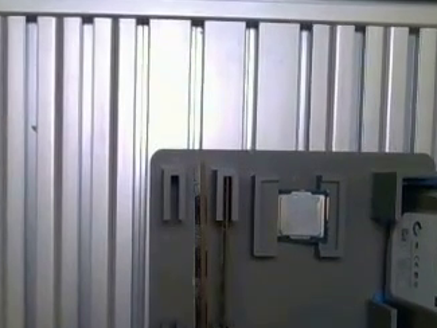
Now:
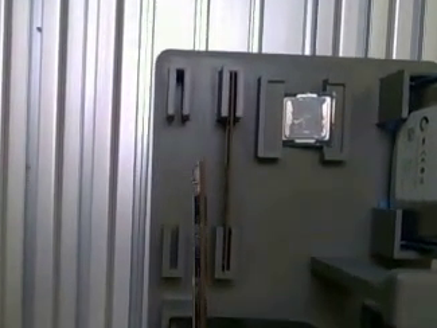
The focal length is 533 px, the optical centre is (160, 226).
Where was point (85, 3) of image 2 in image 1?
[79, 103]
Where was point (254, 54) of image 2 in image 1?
[248, 151]
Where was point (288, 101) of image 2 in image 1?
[283, 198]
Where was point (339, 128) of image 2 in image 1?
[334, 224]
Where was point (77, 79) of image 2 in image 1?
[73, 179]
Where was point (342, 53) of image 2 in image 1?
[335, 144]
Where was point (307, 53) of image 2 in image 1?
[301, 144]
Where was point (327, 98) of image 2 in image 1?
[321, 197]
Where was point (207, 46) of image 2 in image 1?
[201, 142]
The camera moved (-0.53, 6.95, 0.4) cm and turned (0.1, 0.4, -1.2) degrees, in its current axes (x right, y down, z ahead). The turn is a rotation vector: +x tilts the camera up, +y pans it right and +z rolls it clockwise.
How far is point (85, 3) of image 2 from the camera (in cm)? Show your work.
Match in image 1: (79, 103)
Lens distortion: small
With the camera's turn undone = (79, 103) rotated by (-0.1, -0.4, 1.2) degrees = (78, 102)
Shift in y = 102 - 3 = 99 px
Pixels from centre = 102 - 226 = -124 px
Depth = (focal length * move down - pixels from centre * move ahead) / shift = (533 * 6.95 - (-124) * 0.4) / 99 = (3704.35 - (-49.6)) / 99 = 3753.95 / 99 = 37.9 cm
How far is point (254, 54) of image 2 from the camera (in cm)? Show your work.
Match in image 1: (248, 151)
Lens distortion: small
With the camera's turn undone = (248, 151) rotated by (-0.1, -0.4, 1.2) degrees = (246, 154)
Shift in y = 154 - 54 = 100 px
Pixels from centre = 154 - 226 = -72 px
Depth = (focal length * move down - pixels from centre * move ahead) / shift = (533 * 6.95 - (-72) * 0.4) / 100 = (3704.35 - (-28.8)) / 100 = 3733.15 / 100 = 37.3 cm
